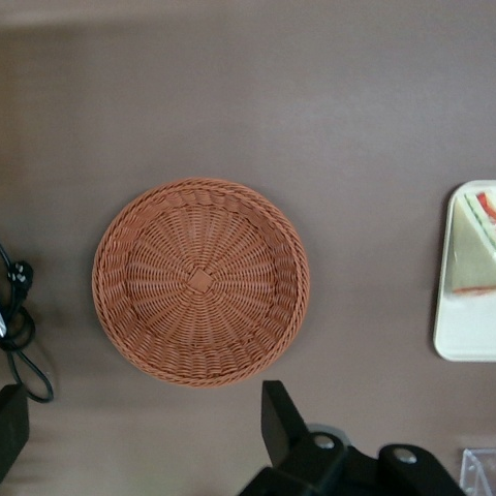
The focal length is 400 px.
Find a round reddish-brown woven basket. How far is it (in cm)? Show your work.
Pixel: (202, 269)
Edges: (96, 309), (305, 256)
Size in the image = √((305 - 96)² + (309 - 256)²) = 216 px
True size ≈ 29.2 cm
Depth = focal length · true size / size in the image = 400 · 29.2 / 216 = 54.1 cm
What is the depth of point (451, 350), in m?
0.600
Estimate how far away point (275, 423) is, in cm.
12.4
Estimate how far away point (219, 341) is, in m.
0.600
